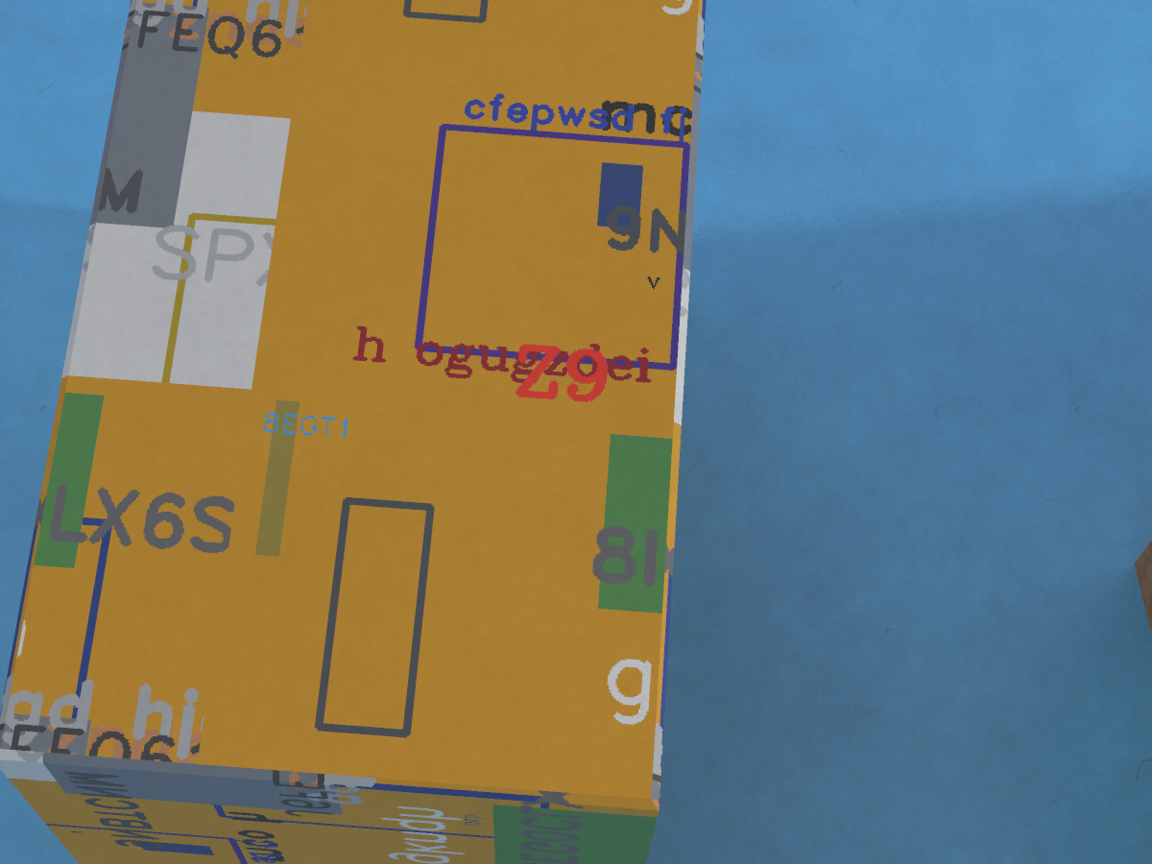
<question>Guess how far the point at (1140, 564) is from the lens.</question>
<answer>16.9 inches</answer>
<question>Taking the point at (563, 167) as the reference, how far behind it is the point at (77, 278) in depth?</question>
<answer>9.0 inches</answer>
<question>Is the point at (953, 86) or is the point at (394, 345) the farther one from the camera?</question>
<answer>The point at (953, 86)</answer>
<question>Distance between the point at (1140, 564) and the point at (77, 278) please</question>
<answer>8.7 inches</answer>
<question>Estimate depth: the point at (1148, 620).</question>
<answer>16.9 inches</answer>
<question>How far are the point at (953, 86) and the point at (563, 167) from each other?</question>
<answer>10.6 inches</answer>
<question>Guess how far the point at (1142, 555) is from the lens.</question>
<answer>16.8 inches</answer>
